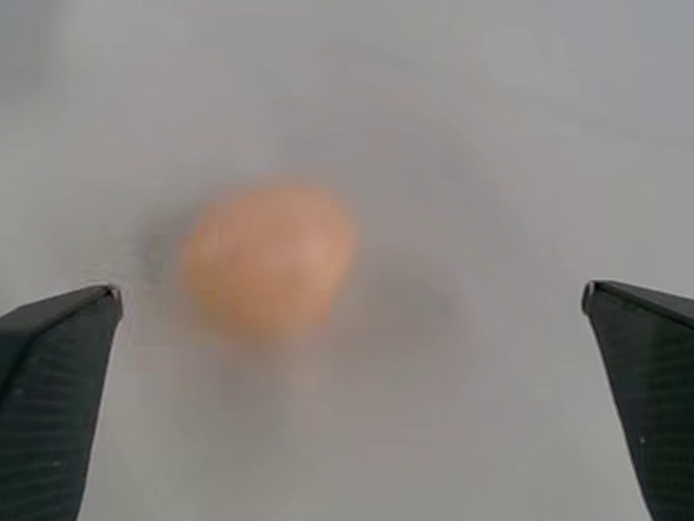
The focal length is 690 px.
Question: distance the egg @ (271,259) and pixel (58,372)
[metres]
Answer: 0.096 m

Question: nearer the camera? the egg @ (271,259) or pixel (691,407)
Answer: pixel (691,407)

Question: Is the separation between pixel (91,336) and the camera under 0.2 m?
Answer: yes

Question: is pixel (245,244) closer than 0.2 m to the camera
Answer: yes

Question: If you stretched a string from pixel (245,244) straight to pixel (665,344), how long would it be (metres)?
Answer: 0.108 m

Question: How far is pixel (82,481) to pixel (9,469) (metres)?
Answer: 0.022 m

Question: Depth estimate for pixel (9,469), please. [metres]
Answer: 0.064 m

